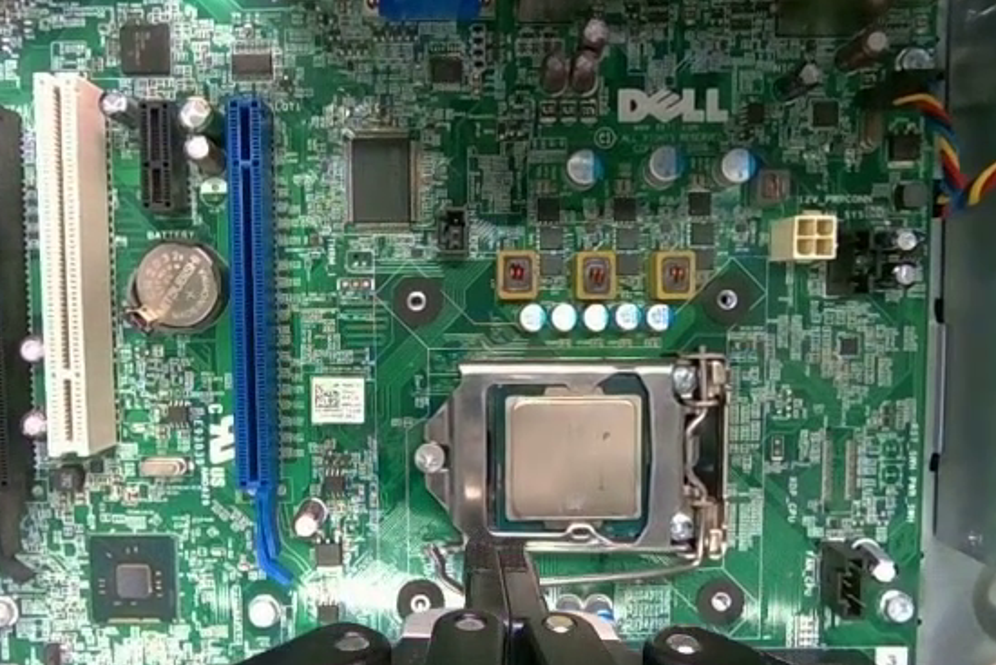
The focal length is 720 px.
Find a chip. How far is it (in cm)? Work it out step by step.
Position in the image: (143, 42)
Edges: (145, 24), (145, 75)
Size in the image = 75 - 24 = 51 px
Actual size ≈ 1.2 cm
Distance = focal length × actual size / size in the image = 720 × 1.2 / 51 = 16.9 cm
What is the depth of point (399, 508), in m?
0.178
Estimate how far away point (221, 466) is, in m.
0.178
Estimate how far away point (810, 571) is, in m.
0.178
